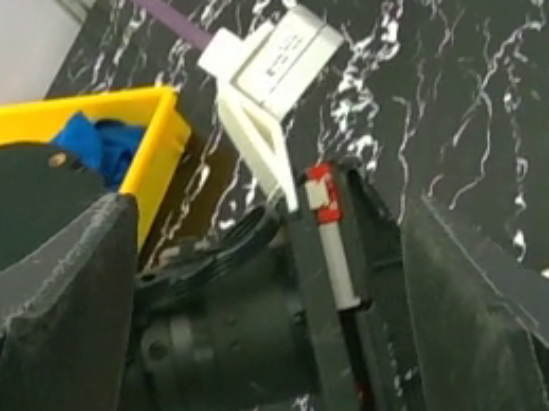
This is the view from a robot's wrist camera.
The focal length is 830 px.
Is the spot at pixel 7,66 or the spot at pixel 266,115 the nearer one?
the spot at pixel 266,115
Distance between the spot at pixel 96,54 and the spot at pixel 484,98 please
594 millimetres
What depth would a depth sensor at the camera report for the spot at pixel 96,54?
1113 millimetres
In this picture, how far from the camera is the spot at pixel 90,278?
114 millimetres
